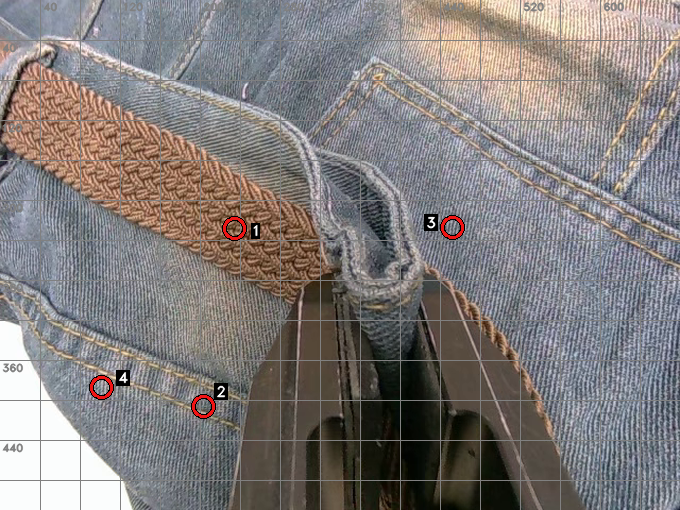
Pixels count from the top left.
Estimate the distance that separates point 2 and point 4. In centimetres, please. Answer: 2.7 cm
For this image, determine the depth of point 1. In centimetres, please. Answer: 10.5 cm
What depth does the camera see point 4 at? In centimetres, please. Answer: 10.0 cm
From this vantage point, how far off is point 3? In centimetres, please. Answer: 10.7 cm
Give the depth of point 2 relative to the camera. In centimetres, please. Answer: 9.6 cm
